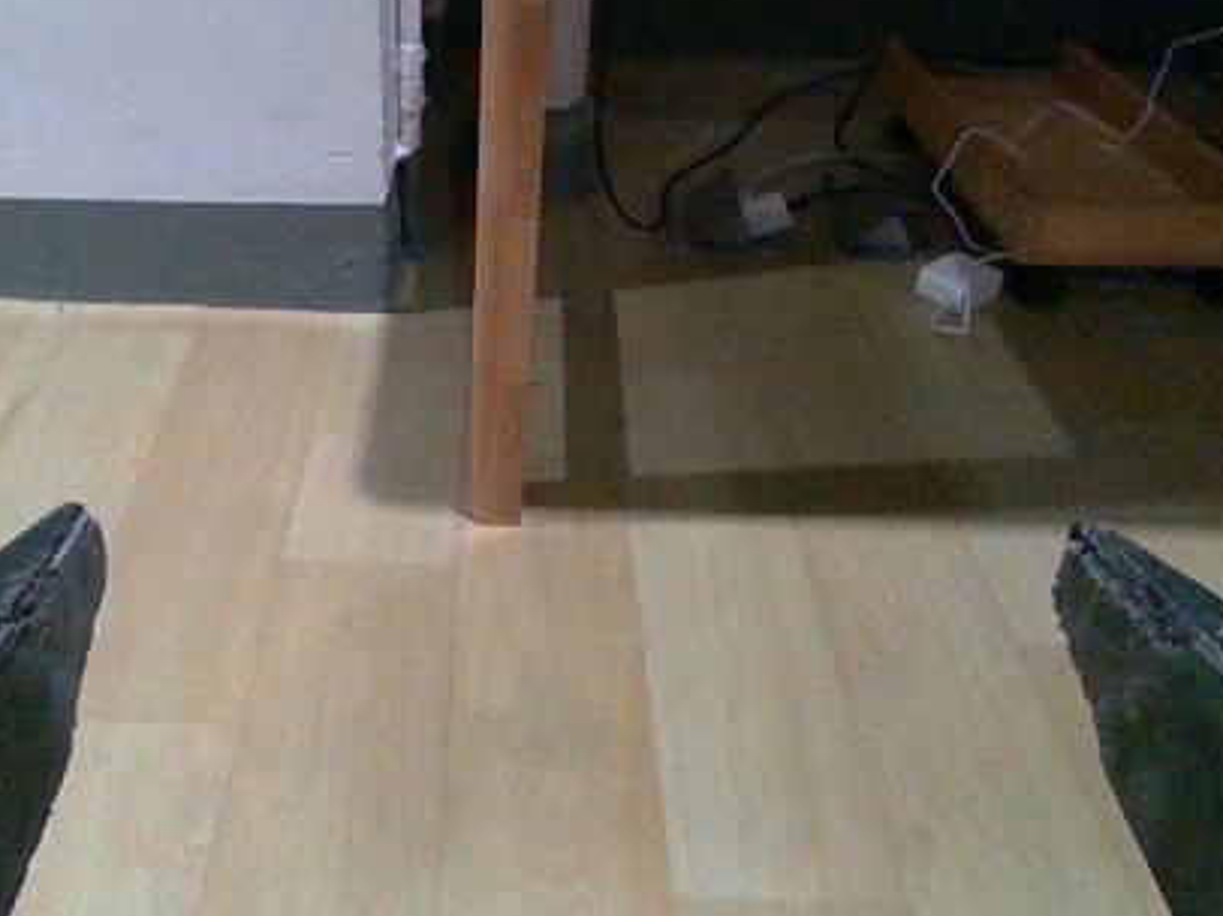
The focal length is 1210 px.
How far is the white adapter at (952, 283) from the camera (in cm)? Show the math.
Actual size: about 7.8 cm
Endpoints: (917, 283), (1001, 283)
Size in pixels = 1001 - 917 = 84 px
Distance from the camera = focal length * actual size / size in pixels = 1210 * 7.8 / 84 = 112.4 cm
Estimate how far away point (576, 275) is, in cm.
117.9
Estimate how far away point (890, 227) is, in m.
1.240
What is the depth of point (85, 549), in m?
0.097
